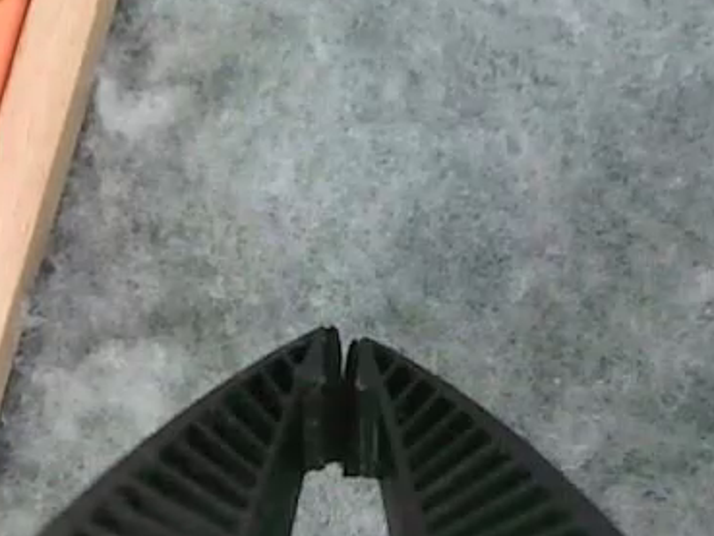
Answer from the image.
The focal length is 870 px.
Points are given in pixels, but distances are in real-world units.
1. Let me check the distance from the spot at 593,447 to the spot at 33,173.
Roughly 10.3 cm.
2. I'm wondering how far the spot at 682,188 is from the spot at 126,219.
Roughly 9.4 cm.
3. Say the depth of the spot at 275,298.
Roughly 14.8 cm.
